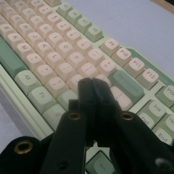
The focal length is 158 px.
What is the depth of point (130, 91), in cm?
15.5
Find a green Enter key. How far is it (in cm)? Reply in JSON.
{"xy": [126, 85], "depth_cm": 15.7}
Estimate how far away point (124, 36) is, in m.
0.265
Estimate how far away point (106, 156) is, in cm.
12.4
